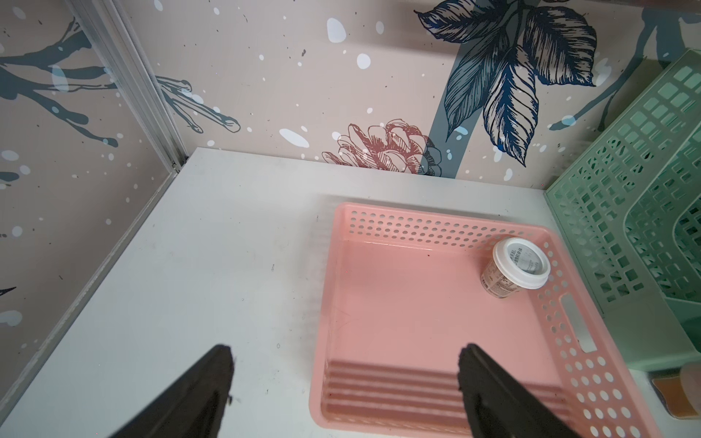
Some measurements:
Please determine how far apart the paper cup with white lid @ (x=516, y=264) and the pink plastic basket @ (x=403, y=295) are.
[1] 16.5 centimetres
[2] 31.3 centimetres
1

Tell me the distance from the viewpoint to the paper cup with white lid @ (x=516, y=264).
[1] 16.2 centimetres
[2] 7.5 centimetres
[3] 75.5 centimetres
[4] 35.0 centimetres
4

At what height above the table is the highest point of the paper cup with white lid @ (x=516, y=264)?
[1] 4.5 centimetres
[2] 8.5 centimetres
2

